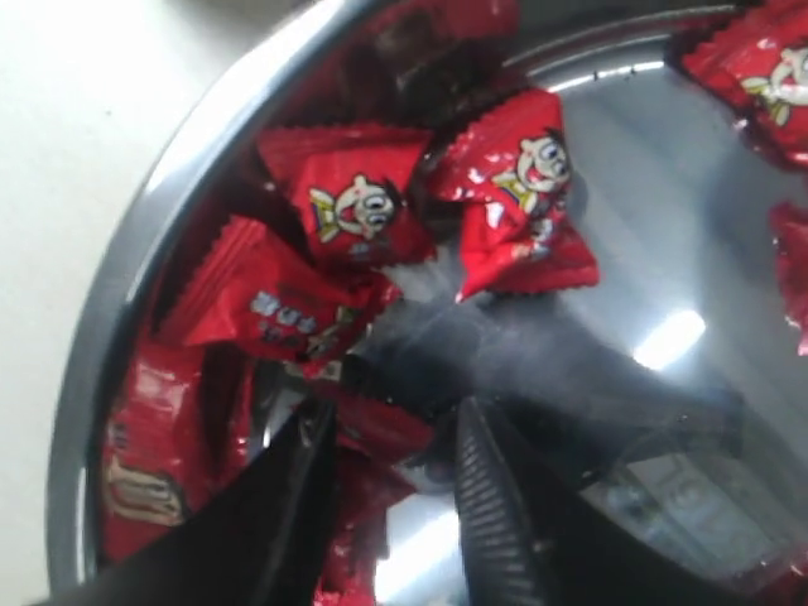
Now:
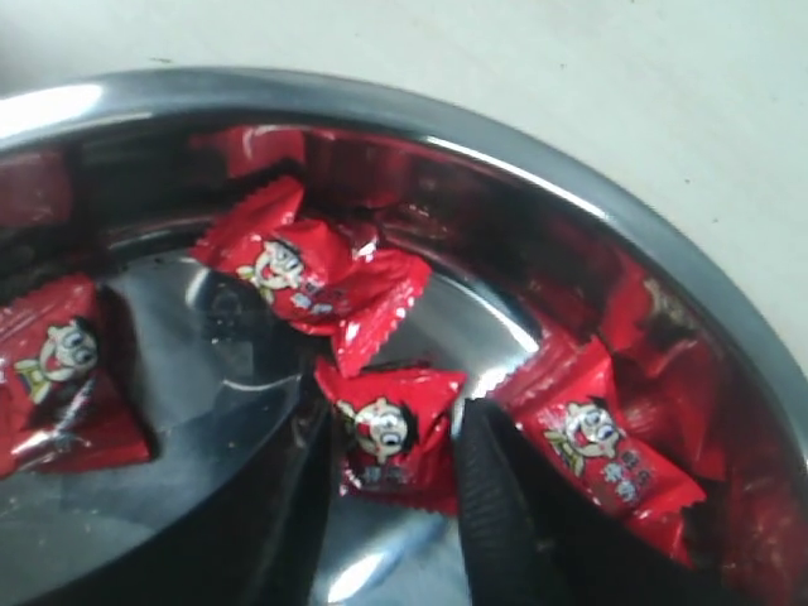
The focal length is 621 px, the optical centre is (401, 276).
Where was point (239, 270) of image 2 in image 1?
[741, 85]
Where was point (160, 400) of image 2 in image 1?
[605, 232]
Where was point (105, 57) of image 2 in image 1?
out of view
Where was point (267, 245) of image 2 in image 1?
[793, 52]
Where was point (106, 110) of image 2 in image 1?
out of view
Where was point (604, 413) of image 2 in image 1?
out of view
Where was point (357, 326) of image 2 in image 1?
out of view
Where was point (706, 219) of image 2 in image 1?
out of view
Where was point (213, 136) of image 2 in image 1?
out of view
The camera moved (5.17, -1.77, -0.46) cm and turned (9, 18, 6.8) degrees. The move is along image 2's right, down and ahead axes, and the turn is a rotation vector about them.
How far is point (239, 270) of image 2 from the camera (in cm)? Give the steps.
In image 1: (741, 85)
Lens distortion: small
Corrected for the turn = (741, 85) rotated by (-9, -18, -6.8) degrees = (496, 179)
Shift in x = 496 - 239 = 257 px
Pixels from centre = 496 - 401 = 95 px
Depth = (focal length * move right - pixels from centre * move ahead) / shift = (621 * 5.17 - 95 * (-0.46)) / 257 = (3210.57 - (-43.7)) / 257 = 3254.27 / 257 = 12.7 cm
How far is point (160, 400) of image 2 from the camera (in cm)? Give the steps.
In image 1: (605, 232)
Lens distortion: small
Corrected for the turn = (605, 232) rotated by (-9, -18, -6.8) degrees = (402, 319)
Shift in x = 402 - 160 = 242 px
Pixels from centre = 402 - 401 = 1 px
Depth = (focal length * move right - pixels from centre * move ahead) / shift = (621 * 5.17 - 1 * (-0.46)) / 242 = (3210.57 - (-0.46)) / 242 = 3211.03 / 242 = 13.3 cm
